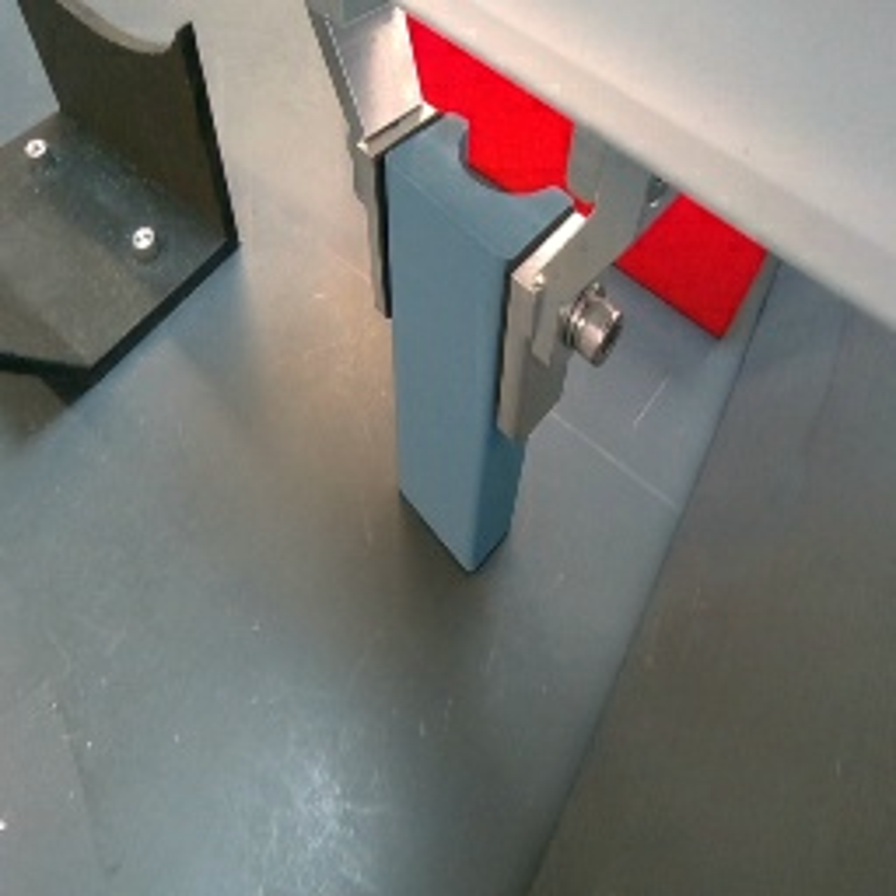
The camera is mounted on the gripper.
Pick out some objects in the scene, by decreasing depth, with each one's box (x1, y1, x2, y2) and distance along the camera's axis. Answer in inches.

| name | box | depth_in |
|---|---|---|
| black metal bracket | [0, 0, 238, 392] | 9.7 |
| red block | [410, 21, 766, 336] | 9.3 |

